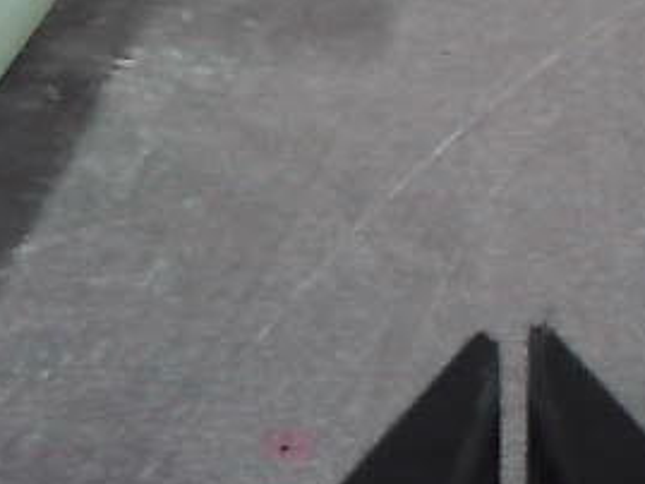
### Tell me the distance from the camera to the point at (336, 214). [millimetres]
323 mm

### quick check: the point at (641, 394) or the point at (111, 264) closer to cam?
The point at (641, 394)

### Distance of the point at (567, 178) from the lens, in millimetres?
334 mm

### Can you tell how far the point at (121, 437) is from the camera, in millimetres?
265 mm

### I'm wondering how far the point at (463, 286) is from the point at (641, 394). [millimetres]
57 mm

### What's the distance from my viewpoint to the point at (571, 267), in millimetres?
303 mm

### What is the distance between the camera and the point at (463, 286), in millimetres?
298 mm

